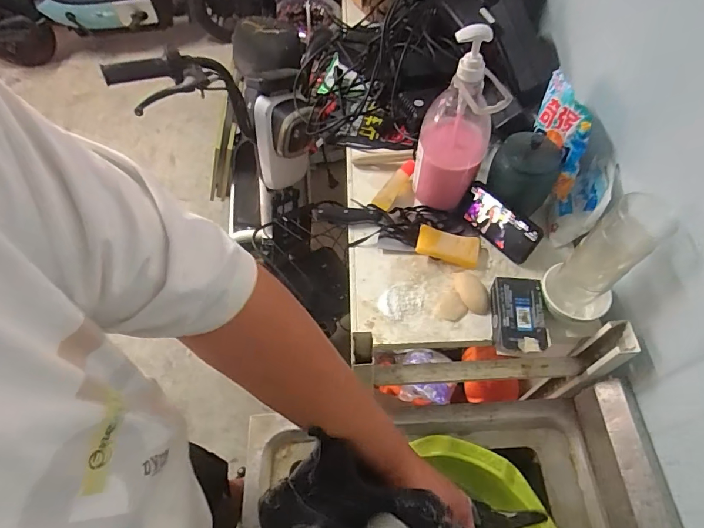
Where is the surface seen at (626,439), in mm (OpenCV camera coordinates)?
(399, 255, 588)

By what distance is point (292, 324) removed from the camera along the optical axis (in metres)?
0.417

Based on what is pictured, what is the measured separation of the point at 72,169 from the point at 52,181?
0.017 metres

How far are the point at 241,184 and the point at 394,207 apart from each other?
99.5 cm

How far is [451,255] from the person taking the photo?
71.5 cm

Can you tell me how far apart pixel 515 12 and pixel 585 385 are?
69.0cm

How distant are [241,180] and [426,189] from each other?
1028 millimetres

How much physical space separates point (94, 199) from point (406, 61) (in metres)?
0.708

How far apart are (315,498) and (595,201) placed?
1.975ft

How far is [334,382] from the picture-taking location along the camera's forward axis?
0.422 m

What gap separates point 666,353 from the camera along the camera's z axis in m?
0.547

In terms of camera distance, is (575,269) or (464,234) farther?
(464,234)

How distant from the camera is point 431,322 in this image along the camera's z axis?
0.668 meters

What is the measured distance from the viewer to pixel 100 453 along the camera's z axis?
259mm

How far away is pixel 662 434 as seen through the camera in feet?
1.808

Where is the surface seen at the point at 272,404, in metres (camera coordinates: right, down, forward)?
(-0.079, 0.141, 0.426)

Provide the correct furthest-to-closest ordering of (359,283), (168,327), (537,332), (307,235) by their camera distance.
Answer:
(307,235), (359,283), (537,332), (168,327)

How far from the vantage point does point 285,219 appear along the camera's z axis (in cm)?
113.9

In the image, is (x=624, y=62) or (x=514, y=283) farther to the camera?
(x=624, y=62)

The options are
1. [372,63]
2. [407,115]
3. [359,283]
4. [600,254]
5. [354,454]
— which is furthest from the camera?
[372,63]

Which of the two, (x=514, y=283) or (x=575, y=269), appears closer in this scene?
(x=575, y=269)

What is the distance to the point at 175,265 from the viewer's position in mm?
332

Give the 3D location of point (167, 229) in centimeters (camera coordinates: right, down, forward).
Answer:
(-13.9, -2.5, 33.2)
